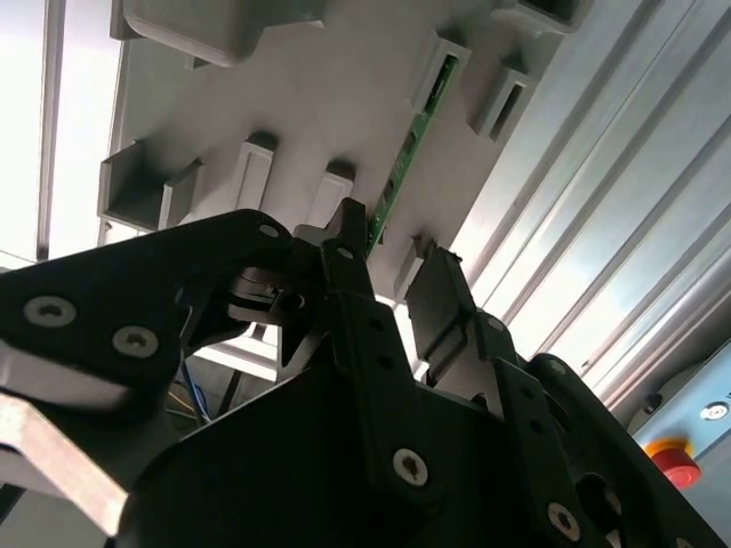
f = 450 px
Prompt: I'd like the distance from the camera to the spot at (195, 154).
Response: 26.3 cm

Prompt: How far is the spot at (192, 64) from where the picture was taken?
Response: 20.2 cm

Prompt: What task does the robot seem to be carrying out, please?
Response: It seems to be inserting the thin green piece into a slot on the grey fixture or removing it from one.

Prompt: Give me the depth of the spot at (22, 340).
Response: 6.2 cm

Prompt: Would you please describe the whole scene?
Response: A black gripper with visible screws reaches toward a grey fixture that has several raised slots and holders. A thin green piece, which looks like a circuit board seen edge-on, stretches between one of the slots and the gripper. Ridged silvery metal surfaces lie to the right, along with a red button on a light blue panel.

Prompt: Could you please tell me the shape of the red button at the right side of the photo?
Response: Round

Prompt: Taking 50 cm as the threshold, is the red button near (673, 461) beyond it from the camera? True or false?
Response: False

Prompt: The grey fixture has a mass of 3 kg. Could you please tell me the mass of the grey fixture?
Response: 3 kg

